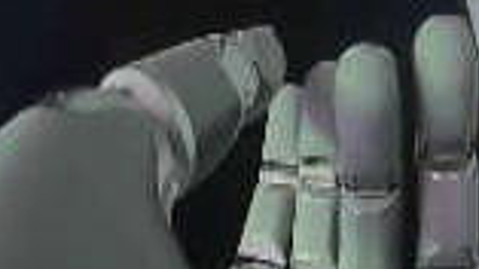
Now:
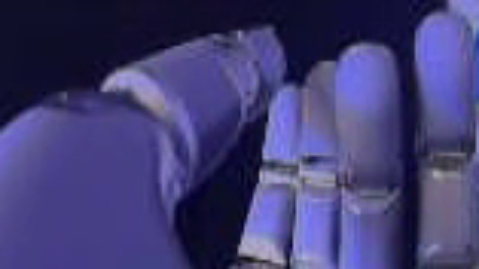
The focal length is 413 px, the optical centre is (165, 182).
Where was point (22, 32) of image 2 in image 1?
[45, 55]
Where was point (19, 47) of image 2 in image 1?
[41, 70]
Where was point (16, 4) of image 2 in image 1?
[39, 27]
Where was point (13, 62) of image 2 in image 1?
[35, 85]
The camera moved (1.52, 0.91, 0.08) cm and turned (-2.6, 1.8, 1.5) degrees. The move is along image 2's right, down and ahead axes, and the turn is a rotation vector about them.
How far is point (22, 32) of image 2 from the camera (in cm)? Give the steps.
Same point in image 1: (45, 55)
Lens distortion: too large to triangulate
Estimated depth ≈ 96.6 cm
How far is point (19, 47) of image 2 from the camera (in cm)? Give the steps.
Same point in image 1: (41, 70)
Lens distortion: too large to triangulate
Estimated depth ≈ 95.3 cm
